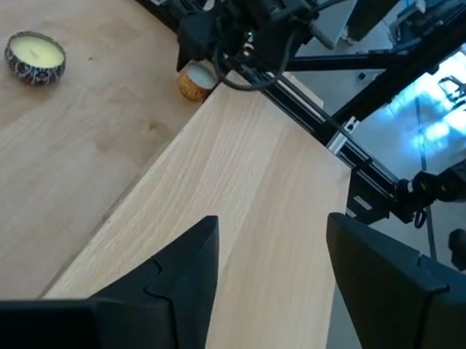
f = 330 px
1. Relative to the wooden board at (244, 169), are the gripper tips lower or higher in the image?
Lower
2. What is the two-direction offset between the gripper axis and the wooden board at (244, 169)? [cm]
Left 0.6 cm; down 5.6 cm
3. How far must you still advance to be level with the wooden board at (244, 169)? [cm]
20.3 cm
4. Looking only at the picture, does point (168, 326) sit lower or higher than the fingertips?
Lower
